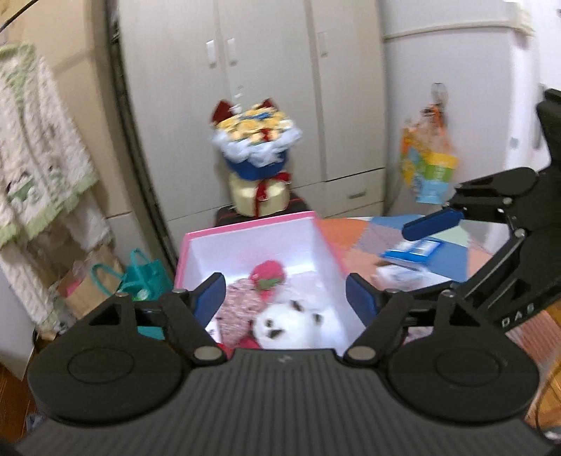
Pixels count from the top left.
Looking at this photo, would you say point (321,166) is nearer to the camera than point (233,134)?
no
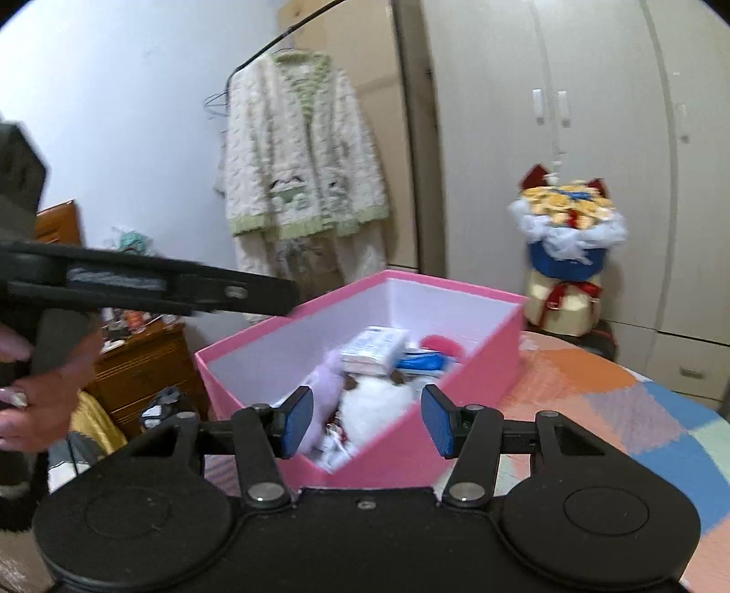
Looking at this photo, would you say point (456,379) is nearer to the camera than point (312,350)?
yes
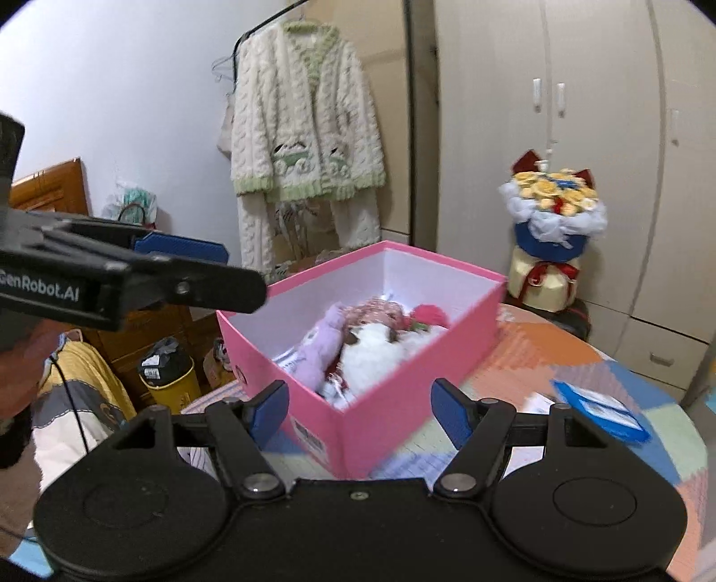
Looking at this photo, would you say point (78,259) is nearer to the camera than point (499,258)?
yes
